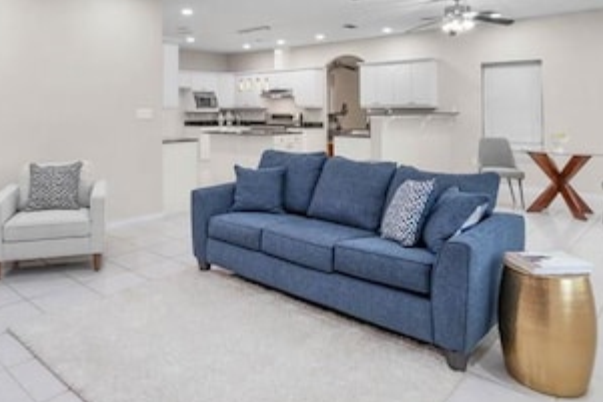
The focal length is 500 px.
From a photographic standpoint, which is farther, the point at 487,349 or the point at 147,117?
the point at 147,117

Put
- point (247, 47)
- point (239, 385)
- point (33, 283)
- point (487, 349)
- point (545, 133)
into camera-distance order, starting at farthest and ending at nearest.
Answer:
1. point (247, 47)
2. point (545, 133)
3. point (33, 283)
4. point (487, 349)
5. point (239, 385)

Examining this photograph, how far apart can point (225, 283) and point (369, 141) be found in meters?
4.88

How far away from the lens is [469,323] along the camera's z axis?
2.68 m

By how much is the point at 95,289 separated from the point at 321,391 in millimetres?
1931

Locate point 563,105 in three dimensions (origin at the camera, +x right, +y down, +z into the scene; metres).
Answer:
(3.67, -1.46, 7.53)

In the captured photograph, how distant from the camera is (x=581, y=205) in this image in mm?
6370

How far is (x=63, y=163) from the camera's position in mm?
4533

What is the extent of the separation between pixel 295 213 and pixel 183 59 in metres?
7.68

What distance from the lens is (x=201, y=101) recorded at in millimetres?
10128

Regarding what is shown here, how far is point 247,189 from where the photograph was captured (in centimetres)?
397

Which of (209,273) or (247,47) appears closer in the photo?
(209,273)

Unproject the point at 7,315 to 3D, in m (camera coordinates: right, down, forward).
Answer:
(-1.88, 0.70, 3.12)

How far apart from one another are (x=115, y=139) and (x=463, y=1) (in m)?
4.52

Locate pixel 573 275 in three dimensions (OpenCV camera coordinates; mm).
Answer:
(1189, 295, 2498)

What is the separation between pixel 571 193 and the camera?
21.0 ft

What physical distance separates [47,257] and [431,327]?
2.76 meters

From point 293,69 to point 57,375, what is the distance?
858cm

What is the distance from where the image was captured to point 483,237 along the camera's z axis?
2748mm

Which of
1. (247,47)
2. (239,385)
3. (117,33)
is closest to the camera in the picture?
(239,385)

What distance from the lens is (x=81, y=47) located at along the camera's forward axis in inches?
184

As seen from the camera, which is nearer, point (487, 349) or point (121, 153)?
point (487, 349)

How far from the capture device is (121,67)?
5057 mm
